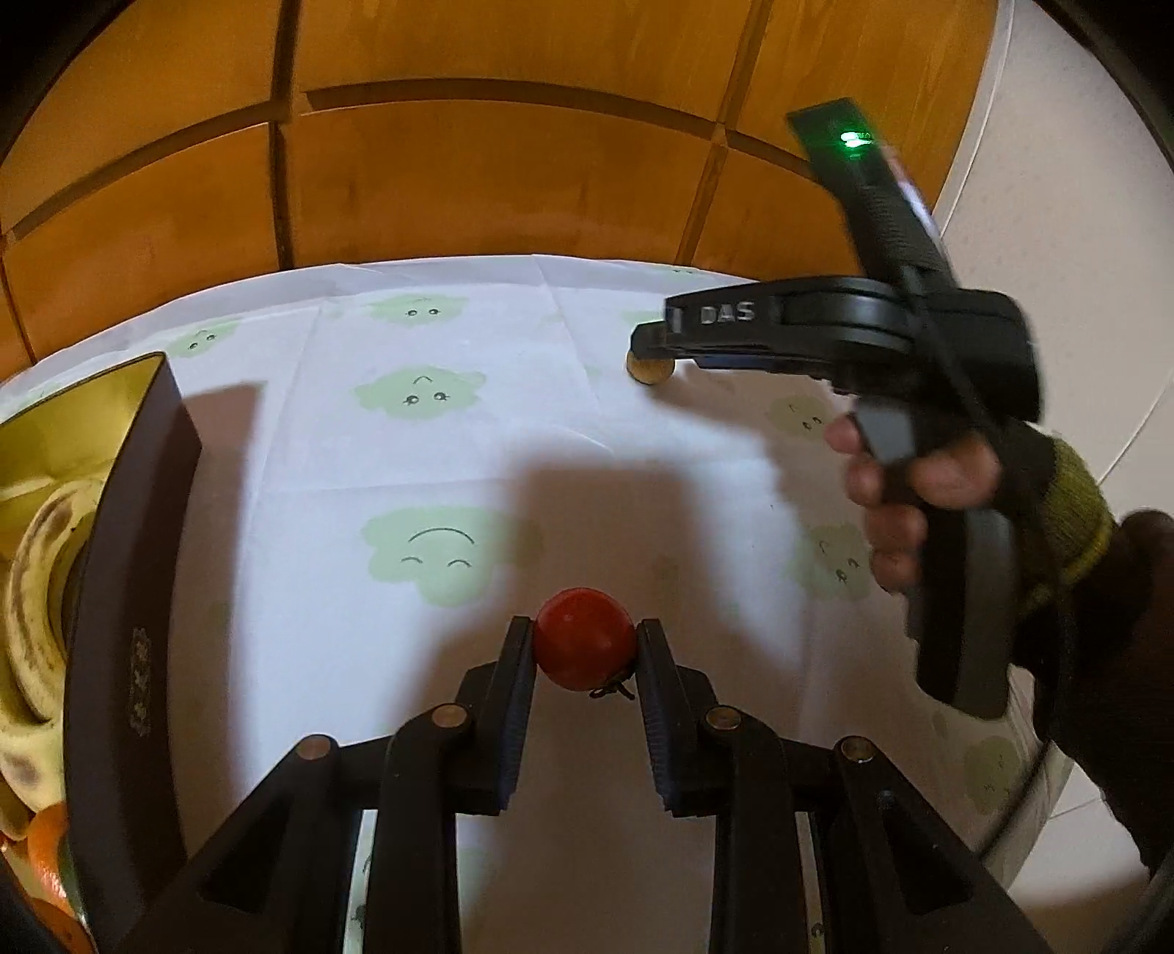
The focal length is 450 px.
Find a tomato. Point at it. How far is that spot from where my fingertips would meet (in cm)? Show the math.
Where the fingertips would meet: at (582, 628), depth ≈ 13.1 cm
Tomato: at (585, 637), depth ≈ 11.1 cm
Forward = object depth − fingertip depth = 11.1 − 13.1 = -2.0 cm
Right of the fingertips ≈ 0.1 cm
Down from the fingertips ≈ -0.3 cm
Distance = √(forward² + right² + down²) = √((-2.0)² + 0.1² + (-0.3)²) = 2.0 cm
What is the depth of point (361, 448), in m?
0.186
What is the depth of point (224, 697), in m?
0.105
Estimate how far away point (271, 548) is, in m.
0.145
